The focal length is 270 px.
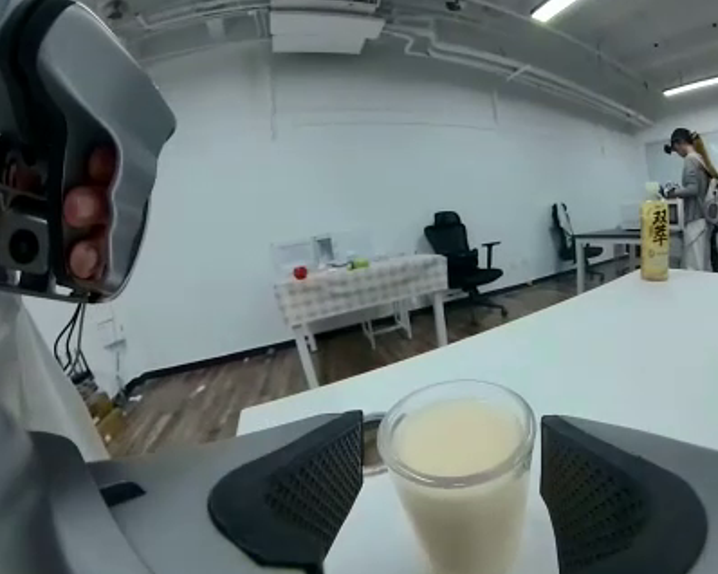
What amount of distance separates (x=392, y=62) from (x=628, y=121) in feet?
15.019

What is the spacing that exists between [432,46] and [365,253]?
6.479 feet

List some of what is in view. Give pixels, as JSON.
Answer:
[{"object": "cup", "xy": [459, 495]}]

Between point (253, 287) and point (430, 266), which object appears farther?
point (253, 287)

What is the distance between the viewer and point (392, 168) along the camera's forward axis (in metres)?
2.462

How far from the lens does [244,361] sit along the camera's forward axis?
243.3cm

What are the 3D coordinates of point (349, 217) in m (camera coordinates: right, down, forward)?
(-0.104, -0.623, 2.476)

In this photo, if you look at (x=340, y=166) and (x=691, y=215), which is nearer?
(x=691, y=215)

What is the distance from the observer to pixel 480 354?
0.277m

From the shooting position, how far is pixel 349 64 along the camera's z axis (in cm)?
222.7

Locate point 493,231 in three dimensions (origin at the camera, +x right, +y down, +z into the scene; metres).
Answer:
(1.477, -0.632, 2.749)

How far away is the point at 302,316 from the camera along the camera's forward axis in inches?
57.99

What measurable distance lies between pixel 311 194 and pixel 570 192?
3.340m

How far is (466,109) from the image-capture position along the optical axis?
2465mm

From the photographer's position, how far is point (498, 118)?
8.309 feet

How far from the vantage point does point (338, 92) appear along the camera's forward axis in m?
2.268

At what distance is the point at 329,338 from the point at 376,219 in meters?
1.207
